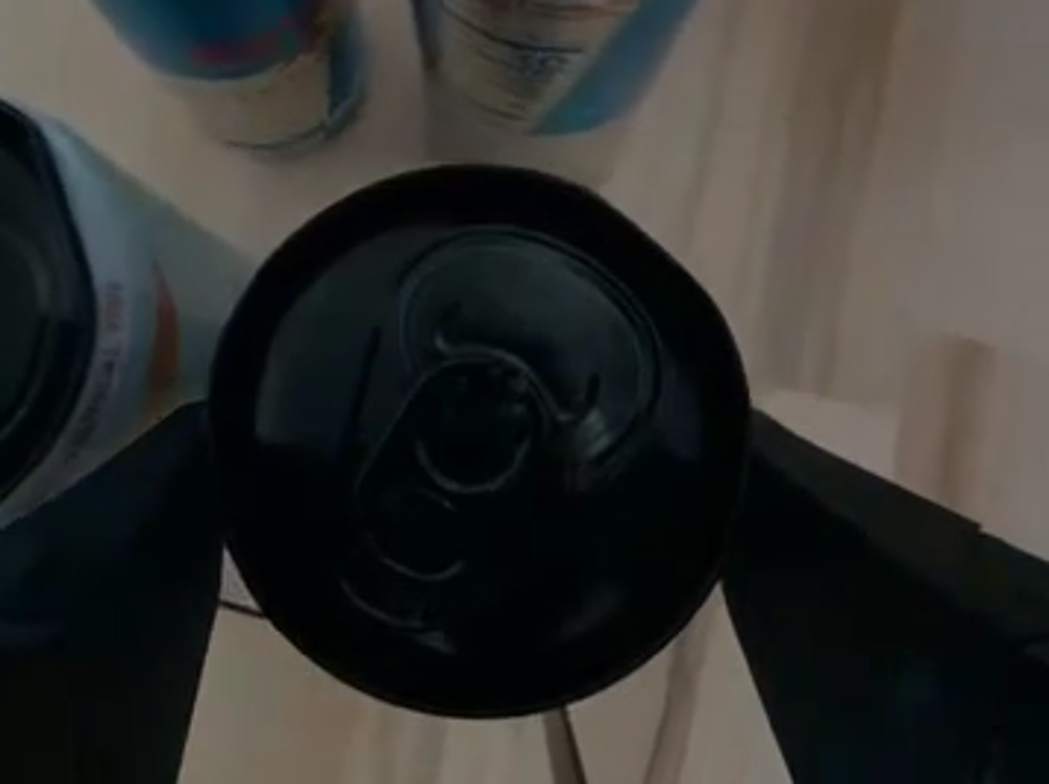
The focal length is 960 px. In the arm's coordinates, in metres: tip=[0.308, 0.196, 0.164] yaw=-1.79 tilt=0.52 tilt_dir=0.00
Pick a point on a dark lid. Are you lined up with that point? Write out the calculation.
Dark lid: pixel (477, 403)
Spot straight below the gripper: (491, 465)
Offset right in the image: about -0.001 m
Offset up in the image: about 0.006 m
Image right, in the arm's axes = (cos(yaw), sin(yaw)) = (cos(-1.79), sin(-1.79)) = (-0.217, -0.976)
Image up, in the arm's axes = (-sin(yaw), cos(yaw)) = (0.976, -0.217)
Move = offset right * image right + offset up * image up = -0.001 * (-0.217, -0.976) + 0.006 * (0.976, -0.217) = (0.006, 0.000) m
Goal = tip + move = (0.308, 0.196) + (0.006, 0.000) = (0.314, 0.196) m
Length of the move = sqrt(0.006^2 + 0.000^2) = 0.006 m
Lined up (within 0.02 m)? 0.006 < 0.02, so yes
